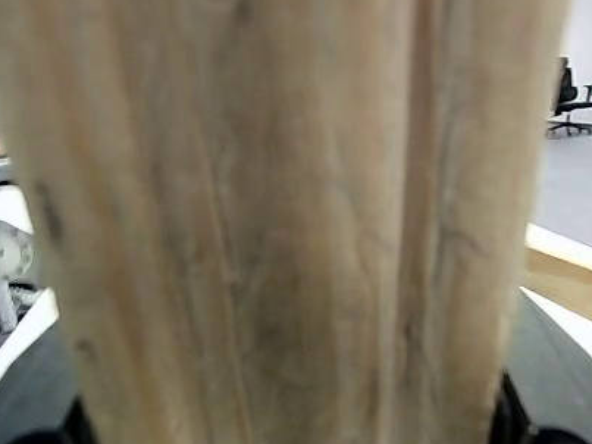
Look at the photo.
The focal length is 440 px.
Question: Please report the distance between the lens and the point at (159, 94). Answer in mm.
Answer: It's 42mm away.

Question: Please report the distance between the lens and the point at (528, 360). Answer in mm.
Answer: It's 63mm away.

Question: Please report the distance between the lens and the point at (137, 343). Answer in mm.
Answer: It's 56mm away.

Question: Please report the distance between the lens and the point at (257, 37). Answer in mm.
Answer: It's 41mm away.

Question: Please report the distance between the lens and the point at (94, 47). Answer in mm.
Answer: It's 41mm away.

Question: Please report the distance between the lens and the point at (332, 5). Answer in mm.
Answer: It's 40mm away.

